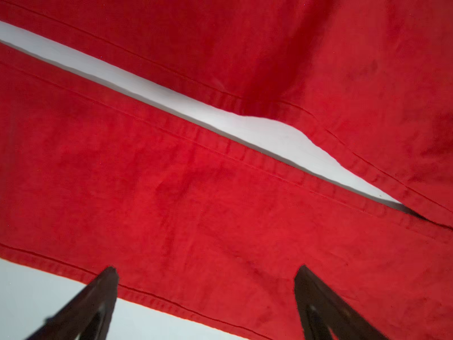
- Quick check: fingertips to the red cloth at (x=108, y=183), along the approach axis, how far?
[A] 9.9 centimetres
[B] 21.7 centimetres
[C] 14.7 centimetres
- [A] 9.9 centimetres
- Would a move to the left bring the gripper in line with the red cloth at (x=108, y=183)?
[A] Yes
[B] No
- [A] Yes
